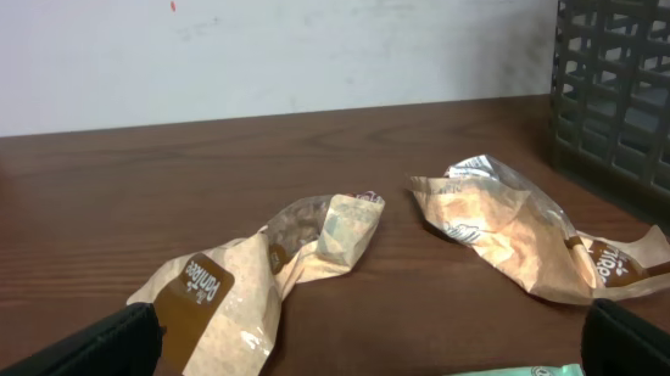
Q1. camera to the surface at 580,224 distance pls
[A] 174 mm
[B] 356 mm
[C] 85 mm
A1. B

Q2. camera to the surface at 480,331 distance pls
[A] 507 mm
[B] 148 mm
[C] 274 mm
[D] 80 mm
A2. C

Q3. camera to the surface at 176,362 distance pls
[A] 249 mm
[B] 145 mm
[C] 50 mm
[D] 85 mm
A3. A

